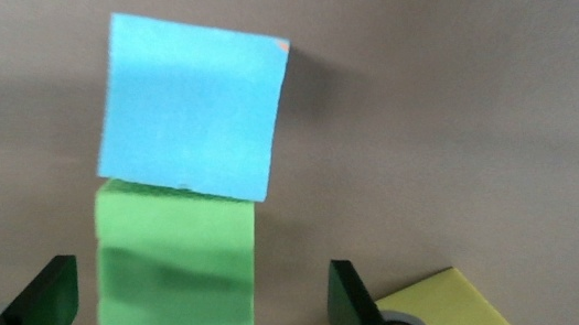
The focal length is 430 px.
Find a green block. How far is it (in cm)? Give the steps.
Position in the image: (177, 247)
Edges: (99, 262), (253, 264)
Size in the image = sqrt((253 - 99)**2 + (264 - 262)**2) = 154 px
Actual size ~ 5.7 cm
Distance from the camera = focal length * actual size / size in the image = 430 * 5.7 / 154 = 15.9 cm
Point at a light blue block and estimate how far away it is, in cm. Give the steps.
Position in the image: (194, 93)
Edges: (108, 95), (275, 120)
Size in the image = sqrt((275 - 108)**2 + (120 - 95)**2) = 169 px
Actual size ~ 5.7 cm
Distance from the camera = focal length * actual size / size in the image = 430 * 5.7 / 169 = 14.5 cm
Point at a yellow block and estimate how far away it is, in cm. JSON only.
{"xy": [459, 315], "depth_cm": 18.5}
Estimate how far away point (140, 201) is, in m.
0.151
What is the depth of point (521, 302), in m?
0.218
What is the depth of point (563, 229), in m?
0.210
